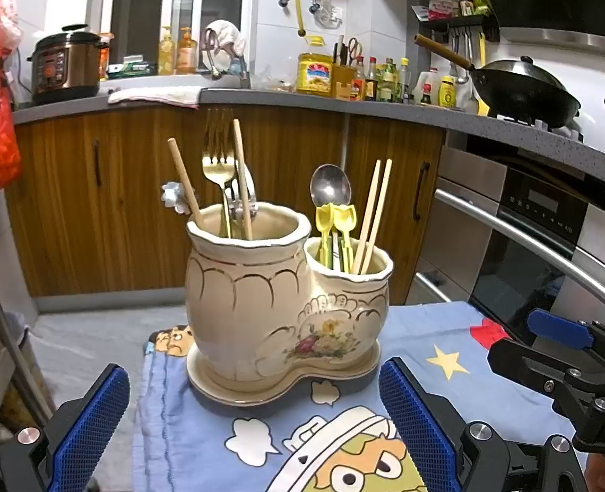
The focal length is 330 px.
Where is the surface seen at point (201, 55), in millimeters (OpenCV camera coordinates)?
(-450, -936, 1341)

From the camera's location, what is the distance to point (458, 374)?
1.020 feet

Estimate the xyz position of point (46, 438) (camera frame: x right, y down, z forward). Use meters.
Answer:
(-0.064, 0.048, 0.053)

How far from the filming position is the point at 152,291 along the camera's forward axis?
43.87 inches

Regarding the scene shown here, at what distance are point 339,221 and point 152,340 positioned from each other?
22.5cm

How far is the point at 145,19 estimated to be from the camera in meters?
1.22

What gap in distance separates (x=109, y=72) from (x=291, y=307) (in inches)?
61.53

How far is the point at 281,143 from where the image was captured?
1058mm

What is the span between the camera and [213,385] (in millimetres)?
239

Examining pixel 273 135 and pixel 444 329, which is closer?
pixel 444 329

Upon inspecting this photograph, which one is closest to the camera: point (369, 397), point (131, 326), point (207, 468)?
point (207, 468)

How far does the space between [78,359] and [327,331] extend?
0.98 meters

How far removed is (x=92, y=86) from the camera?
881mm

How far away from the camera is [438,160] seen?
723 millimetres

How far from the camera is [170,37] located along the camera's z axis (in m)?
1.26

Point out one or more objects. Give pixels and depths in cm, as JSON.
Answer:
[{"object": "blue cloth", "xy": [457, 329], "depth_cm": 38.4}]

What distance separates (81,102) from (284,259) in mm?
944

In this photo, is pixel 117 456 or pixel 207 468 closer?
pixel 207 468
